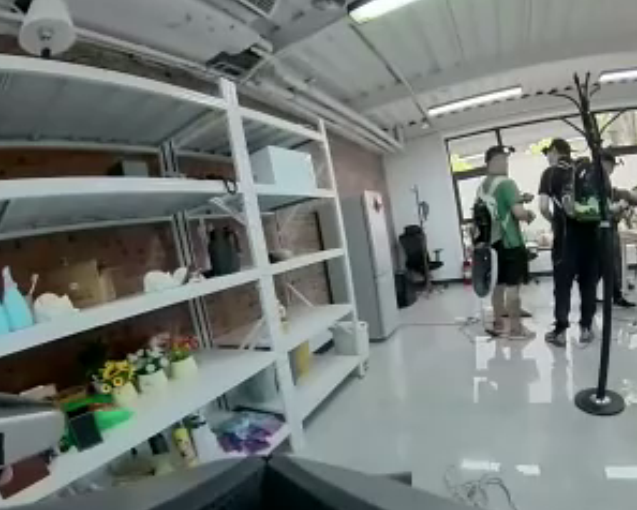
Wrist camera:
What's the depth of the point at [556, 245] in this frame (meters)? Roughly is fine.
2.44 m
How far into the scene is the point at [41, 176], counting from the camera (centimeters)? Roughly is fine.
121 cm
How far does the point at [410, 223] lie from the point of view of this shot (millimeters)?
5739 mm
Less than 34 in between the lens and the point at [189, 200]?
no
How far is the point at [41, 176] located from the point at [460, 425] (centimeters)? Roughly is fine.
244 cm
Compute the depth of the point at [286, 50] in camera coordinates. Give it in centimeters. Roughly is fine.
248 cm
